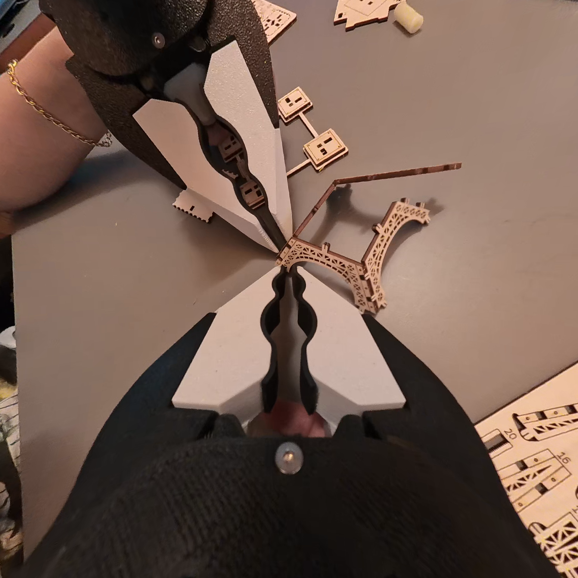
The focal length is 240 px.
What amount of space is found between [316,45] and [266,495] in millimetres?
303

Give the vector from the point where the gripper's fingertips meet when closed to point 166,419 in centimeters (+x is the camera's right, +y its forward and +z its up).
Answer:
(-3.0, -9.3, -4.7)

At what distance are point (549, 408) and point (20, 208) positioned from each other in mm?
480

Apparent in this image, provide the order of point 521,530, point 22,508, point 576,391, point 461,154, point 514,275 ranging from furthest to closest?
point 22,508
point 461,154
point 514,275
point 576,391
point 521,530

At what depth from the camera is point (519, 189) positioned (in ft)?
0.425

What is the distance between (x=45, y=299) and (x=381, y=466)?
316mm

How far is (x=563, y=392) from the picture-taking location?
101mm

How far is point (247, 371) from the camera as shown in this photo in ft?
0.236

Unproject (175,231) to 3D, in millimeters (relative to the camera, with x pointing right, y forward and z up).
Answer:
(-95, 204, 49)

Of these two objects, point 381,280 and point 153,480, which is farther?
point 381,280

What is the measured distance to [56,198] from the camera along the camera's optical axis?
0.282 m

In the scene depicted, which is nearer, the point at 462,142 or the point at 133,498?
the point at 133,498

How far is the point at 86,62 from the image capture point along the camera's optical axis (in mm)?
112

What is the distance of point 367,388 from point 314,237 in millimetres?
113

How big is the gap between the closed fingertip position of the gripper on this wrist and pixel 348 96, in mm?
144

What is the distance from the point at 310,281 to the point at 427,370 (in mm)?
58

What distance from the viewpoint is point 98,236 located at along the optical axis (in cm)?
23.6

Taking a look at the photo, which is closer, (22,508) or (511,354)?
(511,354)

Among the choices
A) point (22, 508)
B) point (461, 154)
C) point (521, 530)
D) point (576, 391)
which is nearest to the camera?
point (521, 530)

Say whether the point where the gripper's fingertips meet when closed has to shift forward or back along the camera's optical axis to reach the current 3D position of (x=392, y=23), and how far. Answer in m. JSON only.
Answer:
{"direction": "forward", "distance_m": 0.038}

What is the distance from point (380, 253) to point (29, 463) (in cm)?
29.2

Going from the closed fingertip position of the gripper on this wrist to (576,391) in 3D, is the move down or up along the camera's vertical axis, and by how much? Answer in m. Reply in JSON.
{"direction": "down", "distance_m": 0.056}

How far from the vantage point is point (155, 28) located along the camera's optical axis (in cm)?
10.9

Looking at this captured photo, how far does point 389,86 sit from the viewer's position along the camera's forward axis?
0.175 metres

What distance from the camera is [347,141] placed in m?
0.174

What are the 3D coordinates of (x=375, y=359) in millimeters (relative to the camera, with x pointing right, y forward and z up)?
(27, 76, -22)

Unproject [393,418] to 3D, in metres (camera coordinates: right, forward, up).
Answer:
(0.026, 0.060, -0.032)
